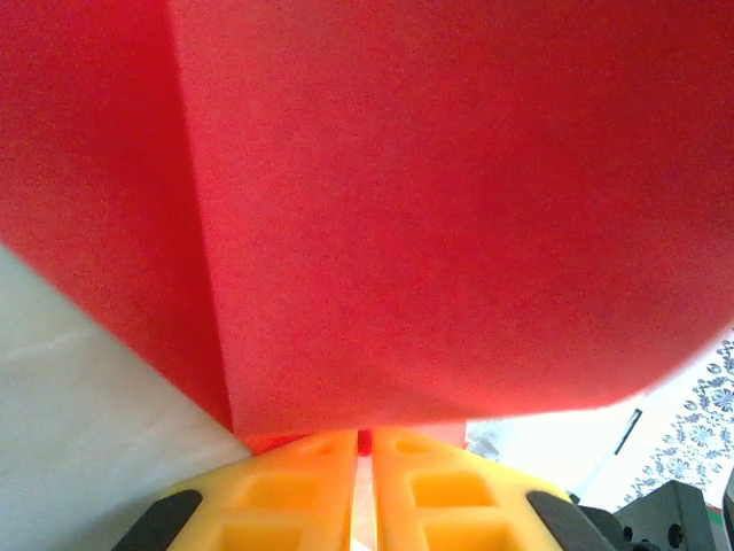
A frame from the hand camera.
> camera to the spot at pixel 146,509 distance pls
Somewhere near 6.5 centimeters.
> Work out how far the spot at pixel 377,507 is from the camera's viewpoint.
I'd estimate 6.1 centimeters.
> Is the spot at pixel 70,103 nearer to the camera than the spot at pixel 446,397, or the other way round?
The closer one is the spot at pixel 70,103.
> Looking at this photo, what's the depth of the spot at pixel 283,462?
Estimated at 7.3 centimeters.
